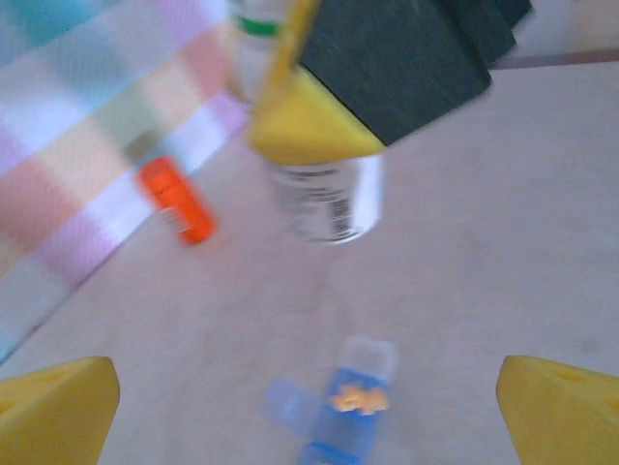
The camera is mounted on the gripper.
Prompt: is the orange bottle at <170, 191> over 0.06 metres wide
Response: no

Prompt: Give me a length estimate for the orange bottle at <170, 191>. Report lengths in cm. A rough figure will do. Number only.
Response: 12

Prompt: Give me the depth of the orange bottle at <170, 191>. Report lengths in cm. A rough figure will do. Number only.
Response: 45

